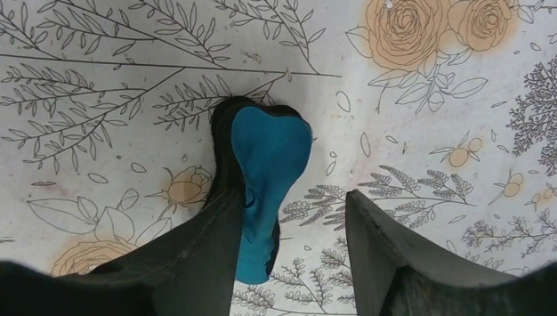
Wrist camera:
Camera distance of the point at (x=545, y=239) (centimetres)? 23.9
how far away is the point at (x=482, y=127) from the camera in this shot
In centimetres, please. 19.2
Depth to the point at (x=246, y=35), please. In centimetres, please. 14.7
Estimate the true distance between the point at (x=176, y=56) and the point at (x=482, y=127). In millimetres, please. 152
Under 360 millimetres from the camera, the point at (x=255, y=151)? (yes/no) Yes
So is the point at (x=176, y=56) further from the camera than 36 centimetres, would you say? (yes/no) No
